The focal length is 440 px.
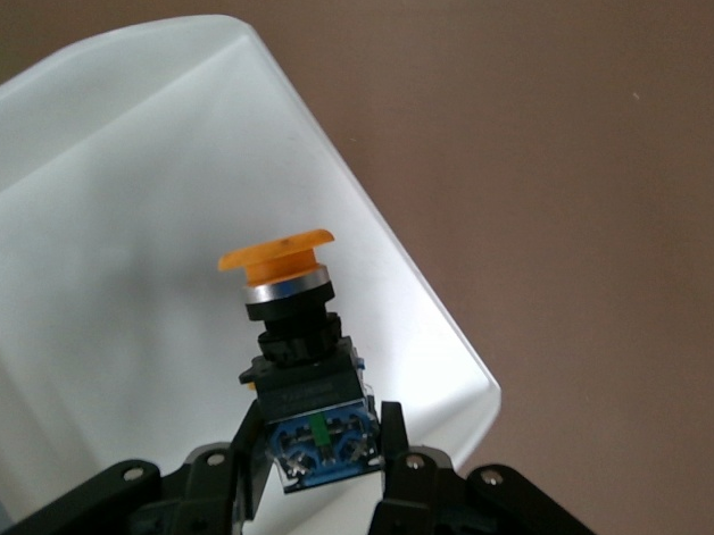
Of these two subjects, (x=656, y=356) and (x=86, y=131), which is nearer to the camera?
(x=86, y=131)

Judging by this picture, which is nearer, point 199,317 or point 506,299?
point 199,317

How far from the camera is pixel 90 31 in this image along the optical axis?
452 mm

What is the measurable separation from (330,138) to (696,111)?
1.281ft

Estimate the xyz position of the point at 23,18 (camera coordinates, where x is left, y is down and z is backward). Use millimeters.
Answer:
(344, -256, -452)

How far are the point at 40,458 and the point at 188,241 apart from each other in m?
0.143

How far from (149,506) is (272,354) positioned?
52 millimetres

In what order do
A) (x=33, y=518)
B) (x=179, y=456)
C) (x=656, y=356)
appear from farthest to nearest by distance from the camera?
1. (x=656, y=356)
2. (x=179, y=456)
3. (x=33, y=518)

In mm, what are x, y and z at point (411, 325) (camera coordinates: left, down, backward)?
(-31, 33, -251)

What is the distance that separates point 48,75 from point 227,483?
0.208 meters

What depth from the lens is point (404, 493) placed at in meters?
0.103

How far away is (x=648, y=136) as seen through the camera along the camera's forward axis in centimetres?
46.2

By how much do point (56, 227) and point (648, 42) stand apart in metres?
0.574

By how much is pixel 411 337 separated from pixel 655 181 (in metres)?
0.377

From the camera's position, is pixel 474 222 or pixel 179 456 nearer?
pixel 179 456

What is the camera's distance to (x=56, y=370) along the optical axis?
246 millimetres

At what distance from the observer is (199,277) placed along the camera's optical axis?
250mm

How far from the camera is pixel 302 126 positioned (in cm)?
25.7

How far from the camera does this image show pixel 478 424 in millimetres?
235

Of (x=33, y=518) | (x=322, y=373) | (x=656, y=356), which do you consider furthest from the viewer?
(x=656, y=356)

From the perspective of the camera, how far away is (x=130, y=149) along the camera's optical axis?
254 millimetres

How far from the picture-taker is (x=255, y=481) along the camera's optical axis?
0.432ft

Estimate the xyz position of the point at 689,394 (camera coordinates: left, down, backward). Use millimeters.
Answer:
(-346, 133, -452)
